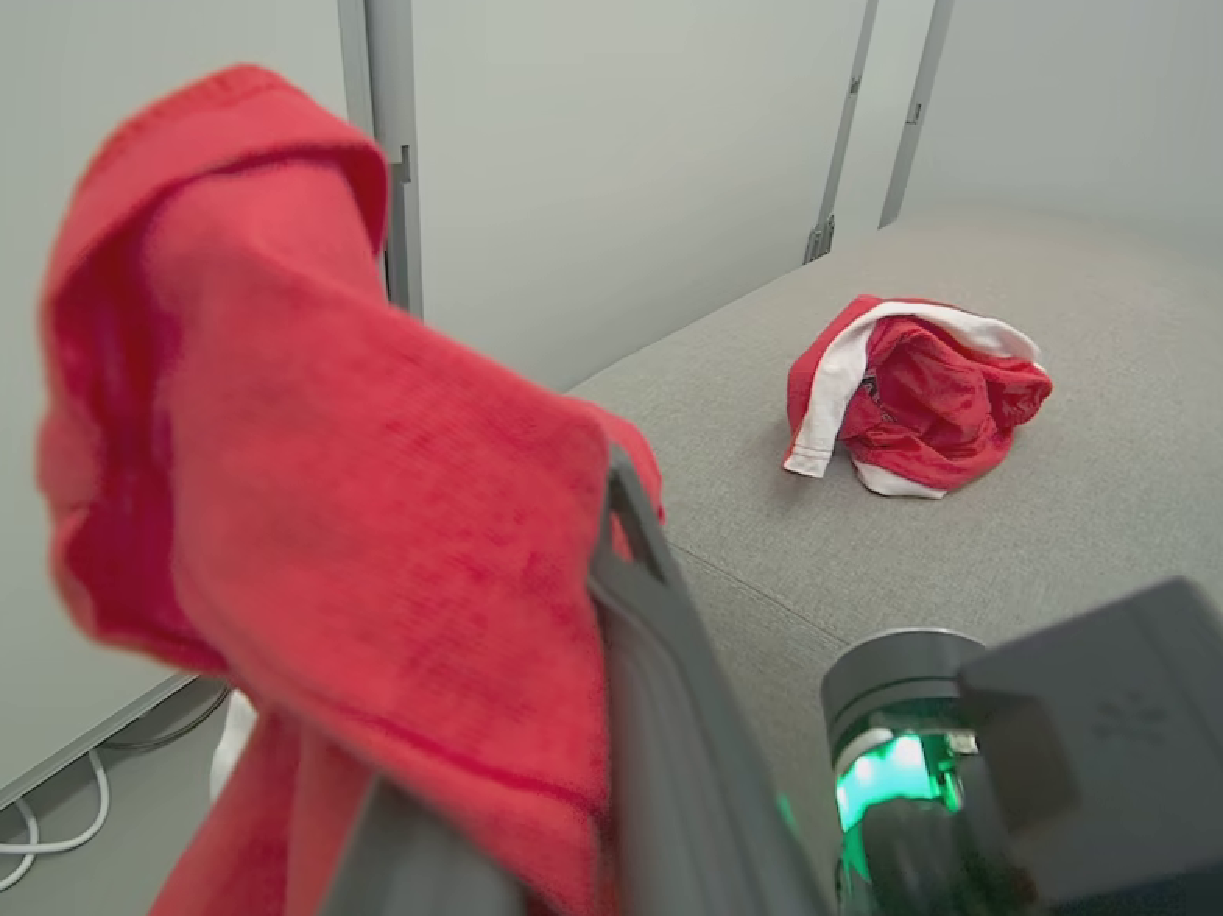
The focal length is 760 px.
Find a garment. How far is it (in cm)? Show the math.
Position in the image: (915, 399)
Edge pixels: (891, 496), (939, 304)
Span in the image = √((939 − 891)² + (496 − 304)²) = 198 px
Real span ≈ 12.6 cm
Distance from the camera = focal length × real span ÷ span in the image = 760 × 12.6 ÷ 198 = 48.4 cm
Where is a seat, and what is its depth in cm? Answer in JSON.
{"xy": [1148, 533], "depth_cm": 47.1}
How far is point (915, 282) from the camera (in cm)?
82.6
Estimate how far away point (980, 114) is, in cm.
128.1
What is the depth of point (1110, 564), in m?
0.446
